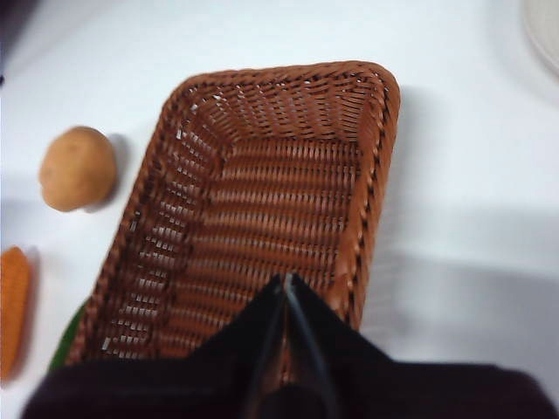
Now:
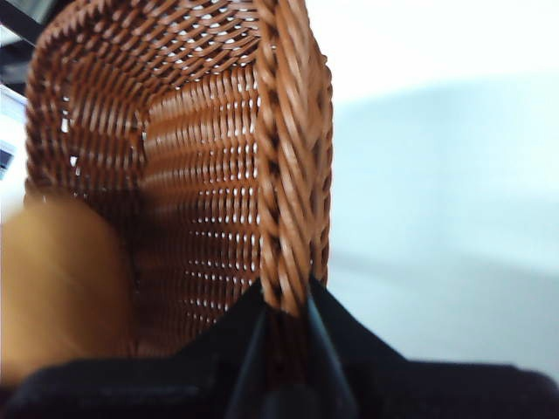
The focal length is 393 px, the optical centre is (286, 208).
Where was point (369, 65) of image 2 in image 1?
[211, 43]
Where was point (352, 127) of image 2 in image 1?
hidden
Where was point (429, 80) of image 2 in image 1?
[254, 55]
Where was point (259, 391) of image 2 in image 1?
on the gripper
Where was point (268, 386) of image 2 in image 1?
on the gripper
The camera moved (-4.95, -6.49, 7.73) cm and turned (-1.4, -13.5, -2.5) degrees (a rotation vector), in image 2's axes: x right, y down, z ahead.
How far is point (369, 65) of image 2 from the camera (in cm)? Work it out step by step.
Same point in image 1: (211, 43)
Lens distortion: small
Without the rotation = (211, 43) rotated by (1.4, 13.5, 2.5) degrees = (312, 33)
Disparity in x = 312 - 369 = -57 px
Pixels from centre = 312 - 286 = 26 px
Depth = (focal length * move right - pixels from centre * move ahead) / disparity = (393 * (-4.95) - 26 * 7.73) / (-57) = (-1945.35 - 200.98) / (-57) = -2146.33 / (-57) = 37.7 cm
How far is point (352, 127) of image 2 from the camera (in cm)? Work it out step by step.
Same point in image 1: hidden, so can't triangulate
Estimated depth ~ 36.0 cm
